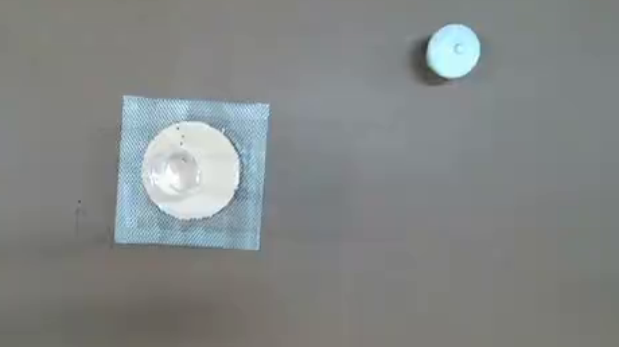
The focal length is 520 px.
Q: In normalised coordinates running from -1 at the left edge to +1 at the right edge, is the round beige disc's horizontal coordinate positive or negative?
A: negative
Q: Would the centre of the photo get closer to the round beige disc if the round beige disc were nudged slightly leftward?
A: no
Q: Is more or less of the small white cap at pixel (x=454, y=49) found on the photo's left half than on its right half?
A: less
